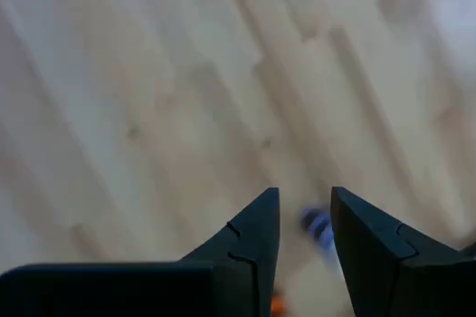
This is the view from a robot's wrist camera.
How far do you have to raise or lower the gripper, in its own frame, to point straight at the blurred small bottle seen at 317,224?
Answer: Down 11.2 centimetres
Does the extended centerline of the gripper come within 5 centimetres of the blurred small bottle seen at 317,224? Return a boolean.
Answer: False
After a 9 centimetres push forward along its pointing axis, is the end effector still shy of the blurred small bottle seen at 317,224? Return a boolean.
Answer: True
